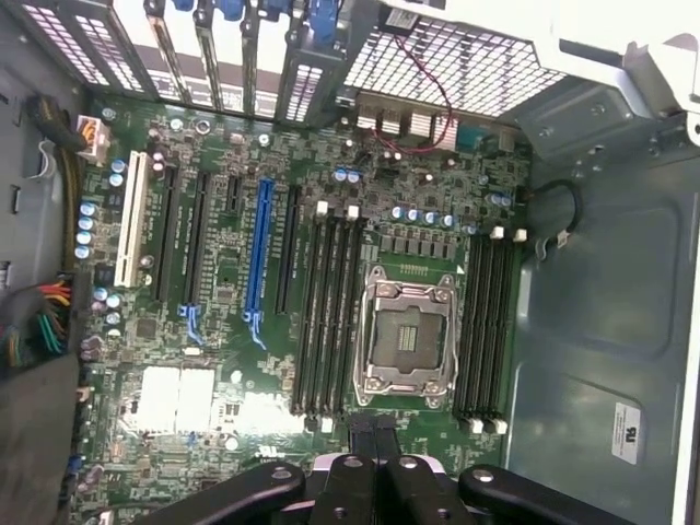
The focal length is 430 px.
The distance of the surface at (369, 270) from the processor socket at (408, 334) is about 5.6 cm.
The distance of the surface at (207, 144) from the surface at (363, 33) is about 13.8 cm.
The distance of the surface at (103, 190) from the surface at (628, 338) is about 33.1 cm.
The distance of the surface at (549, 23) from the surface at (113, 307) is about 29.4 cm.
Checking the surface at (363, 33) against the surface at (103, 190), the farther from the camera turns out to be the surface at (103, 190).
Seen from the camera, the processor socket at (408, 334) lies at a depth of 32.3 cm.
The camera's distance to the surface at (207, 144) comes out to 29.3 cm.
